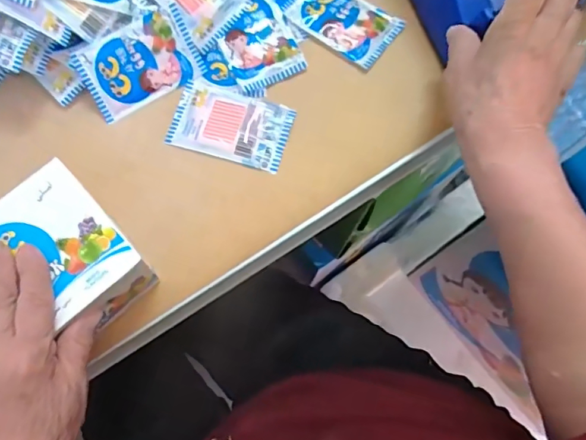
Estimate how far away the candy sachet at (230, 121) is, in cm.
42.4
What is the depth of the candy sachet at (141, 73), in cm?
42.7
